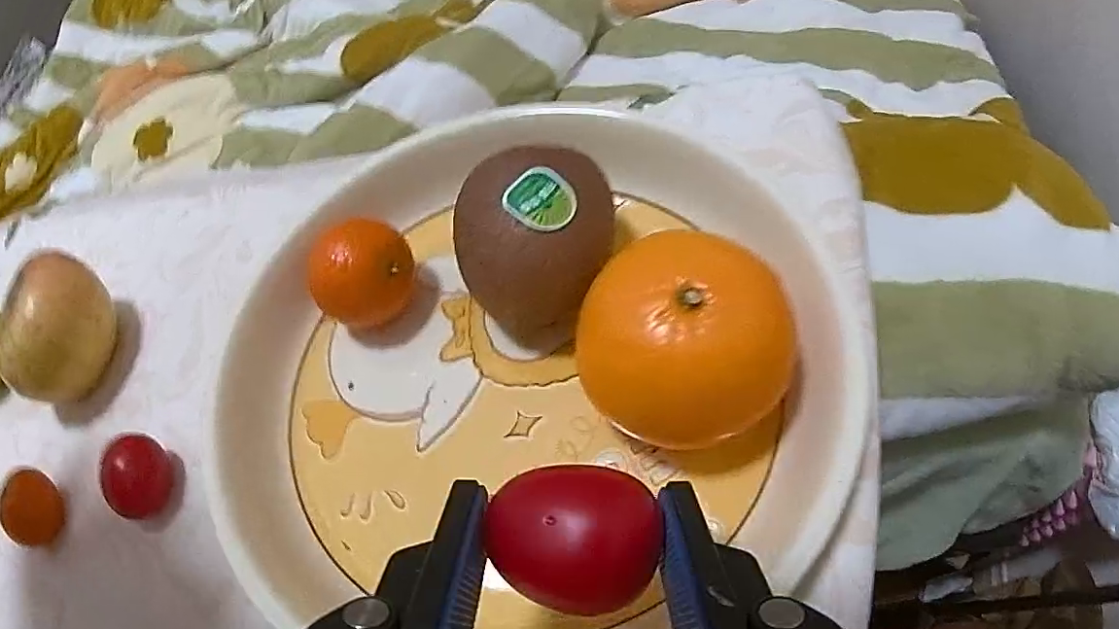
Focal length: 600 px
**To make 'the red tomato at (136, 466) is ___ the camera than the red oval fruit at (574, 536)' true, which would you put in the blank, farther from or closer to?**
farther from

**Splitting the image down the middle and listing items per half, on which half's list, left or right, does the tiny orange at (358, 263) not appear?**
right

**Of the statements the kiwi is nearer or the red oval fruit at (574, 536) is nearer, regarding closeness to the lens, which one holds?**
the red oval fruit is nearer

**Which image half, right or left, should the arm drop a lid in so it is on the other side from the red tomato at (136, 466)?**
right

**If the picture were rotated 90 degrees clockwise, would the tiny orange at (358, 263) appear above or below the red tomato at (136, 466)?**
below

